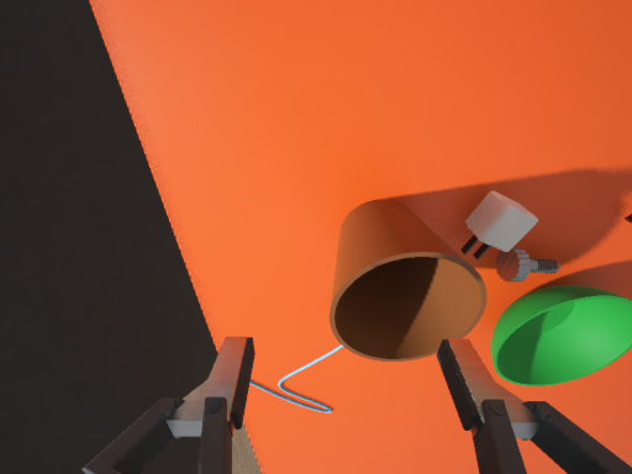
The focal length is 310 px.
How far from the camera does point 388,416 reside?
41.1 cm

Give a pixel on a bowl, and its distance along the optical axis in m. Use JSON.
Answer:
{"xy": [561, 335], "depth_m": 0.310}

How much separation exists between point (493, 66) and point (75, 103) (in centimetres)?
73.6

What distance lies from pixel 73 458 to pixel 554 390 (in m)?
0.78

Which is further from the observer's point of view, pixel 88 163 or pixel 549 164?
pixel 88 163

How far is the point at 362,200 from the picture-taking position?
231 mm

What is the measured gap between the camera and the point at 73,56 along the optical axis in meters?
0.61

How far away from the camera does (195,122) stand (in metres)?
0.20

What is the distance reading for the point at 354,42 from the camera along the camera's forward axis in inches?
6.91

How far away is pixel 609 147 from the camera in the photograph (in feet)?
0.70

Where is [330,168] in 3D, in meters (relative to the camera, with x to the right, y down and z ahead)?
(0.010, -0.048, 0.217)

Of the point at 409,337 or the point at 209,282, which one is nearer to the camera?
the point at 409,337

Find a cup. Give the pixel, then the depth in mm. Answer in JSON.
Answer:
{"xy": [400, 290], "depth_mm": 237}

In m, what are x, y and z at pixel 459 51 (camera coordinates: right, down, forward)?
(0.084, -0.109, 0.179)

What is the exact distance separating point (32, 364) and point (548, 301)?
694mm

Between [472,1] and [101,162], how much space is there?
0.75 metres

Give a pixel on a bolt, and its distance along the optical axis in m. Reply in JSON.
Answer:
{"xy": [521, 264], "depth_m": 0.237}

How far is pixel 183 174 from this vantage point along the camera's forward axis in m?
0.22

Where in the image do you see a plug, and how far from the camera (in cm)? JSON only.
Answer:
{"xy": [498, 224], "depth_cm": 21.3}

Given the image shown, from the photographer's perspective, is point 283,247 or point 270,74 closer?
point 270,74

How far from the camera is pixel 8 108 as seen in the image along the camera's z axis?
1.538 ft
